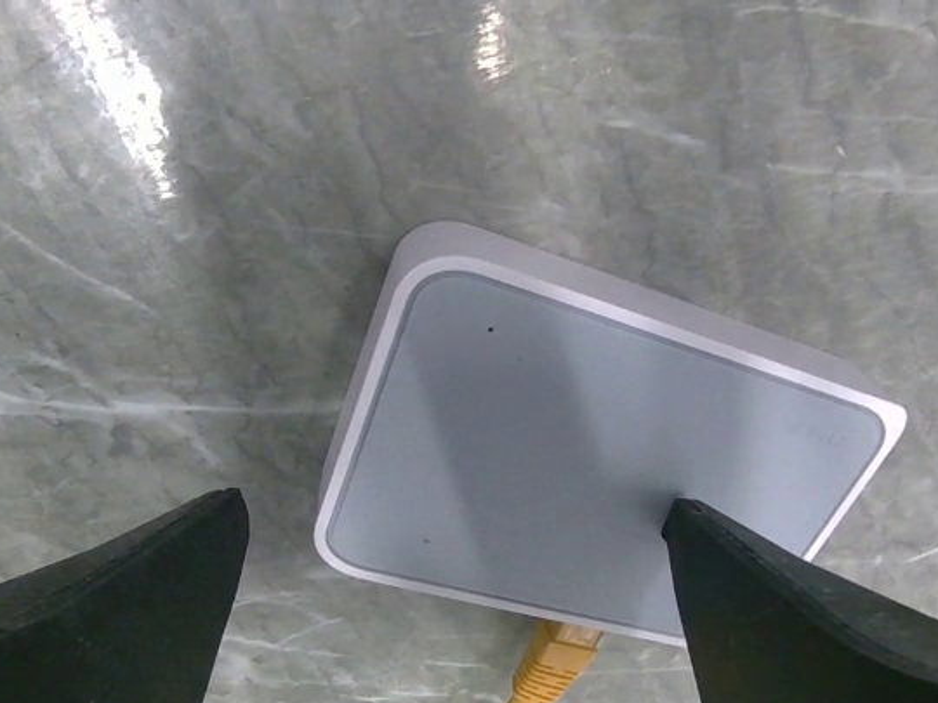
Input: How distant is the yellow plug @ (565, 643) from the gripper fingertips? Reply in plain English.
Output: Straight-line range from the fingertips to the yellow plug @ (565, 643): 1.9 inches.
